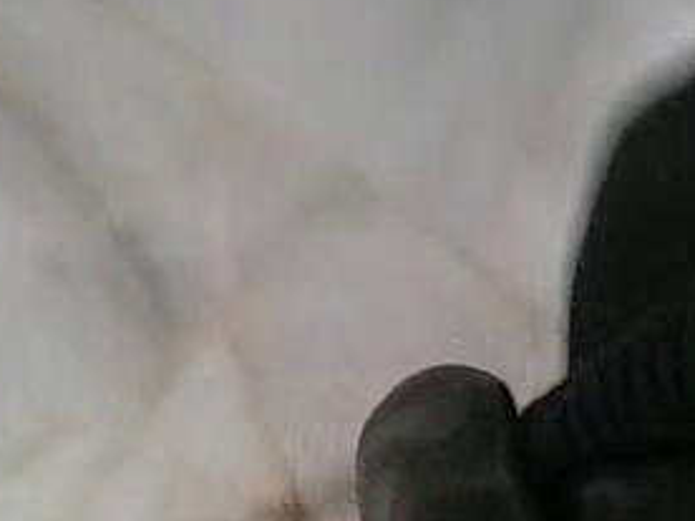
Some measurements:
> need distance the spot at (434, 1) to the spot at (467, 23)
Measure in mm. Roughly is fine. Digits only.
31
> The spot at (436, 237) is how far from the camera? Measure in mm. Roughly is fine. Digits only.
723
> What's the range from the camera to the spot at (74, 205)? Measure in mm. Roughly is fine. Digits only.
728
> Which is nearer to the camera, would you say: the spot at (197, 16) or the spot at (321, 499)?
spot at (321, 499)
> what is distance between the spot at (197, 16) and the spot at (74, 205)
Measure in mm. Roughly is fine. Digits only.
173
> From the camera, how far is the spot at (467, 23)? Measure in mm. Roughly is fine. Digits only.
789
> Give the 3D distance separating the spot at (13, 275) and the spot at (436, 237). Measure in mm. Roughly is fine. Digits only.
292
